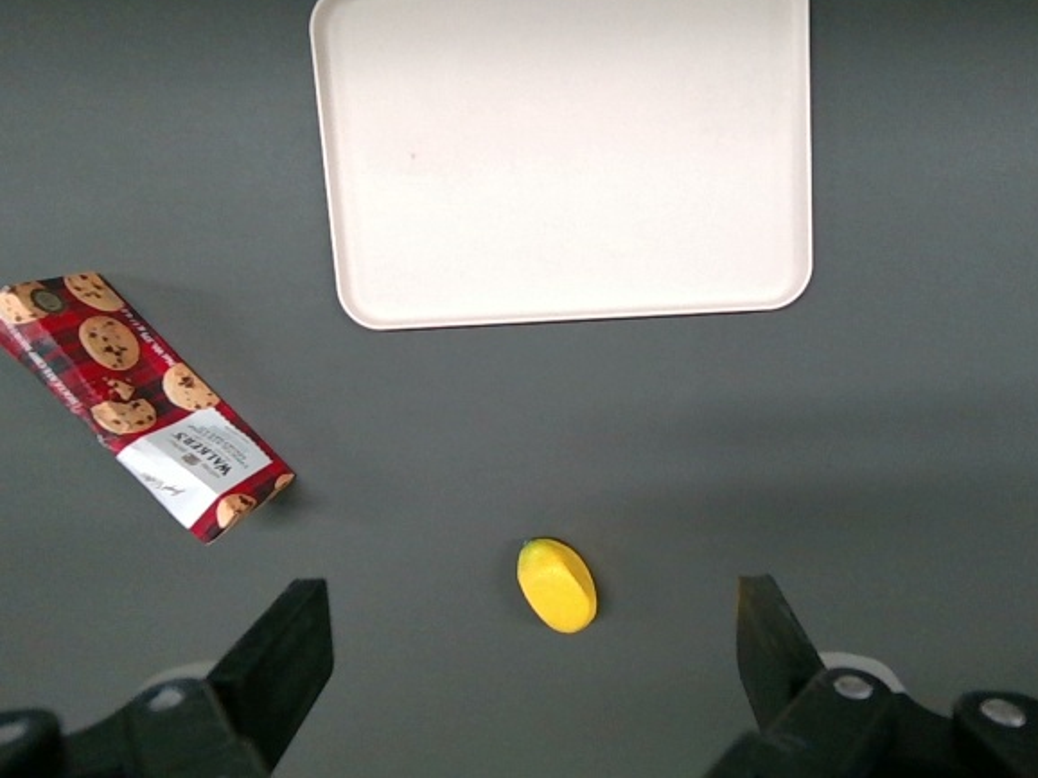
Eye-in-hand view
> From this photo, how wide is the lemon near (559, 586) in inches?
approx. 2.2 inches
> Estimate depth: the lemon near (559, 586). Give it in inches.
approx. 21.9 inches
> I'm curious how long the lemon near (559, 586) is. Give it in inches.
approx. 3.3 inches
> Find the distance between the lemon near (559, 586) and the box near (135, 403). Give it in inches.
approx. 14.2 inches
